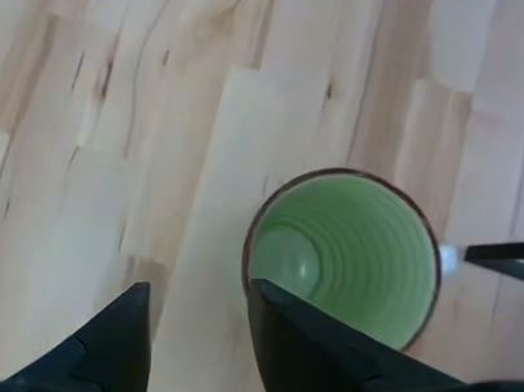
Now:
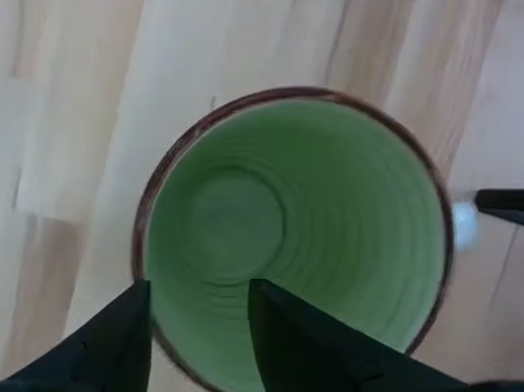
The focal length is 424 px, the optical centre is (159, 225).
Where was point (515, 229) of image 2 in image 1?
[499, 278]
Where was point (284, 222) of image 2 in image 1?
[322, 265]
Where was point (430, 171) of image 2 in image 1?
[421, 220]
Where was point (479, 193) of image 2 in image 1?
[469, 248]
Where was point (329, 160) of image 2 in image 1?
[356, 216]
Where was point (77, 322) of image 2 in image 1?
[162, 340]
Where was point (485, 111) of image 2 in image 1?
[467, 189]
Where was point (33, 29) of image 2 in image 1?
[140, 126]
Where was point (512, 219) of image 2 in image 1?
[497, 269]
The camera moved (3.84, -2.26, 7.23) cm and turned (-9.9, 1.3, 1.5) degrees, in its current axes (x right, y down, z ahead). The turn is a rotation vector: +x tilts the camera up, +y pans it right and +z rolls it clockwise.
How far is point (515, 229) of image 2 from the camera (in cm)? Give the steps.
In image 1: (499, 278)
Lens distortion: too large to triangulate
Depth ≈ 22.4 cm
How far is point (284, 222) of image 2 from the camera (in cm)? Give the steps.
In image 1: (322, 265)
Lens distortion: small
Corrected for the turn = (322, 265) rotated by (9.9, -1.3, -1.5) degrees = (311, 187)
Shift in y = 187 - 222 = -35 px
Pixels from centre = 187 - 225 = -38 px
Depth = (focal length * move down - pixels from centre * move ahead) / shift = (424 * (-2.26) - (-38) * 7.23) / (-35) = (-958.24 - (-274.74)) / (-35) = -683.5 / (-35) = 19.5 cm
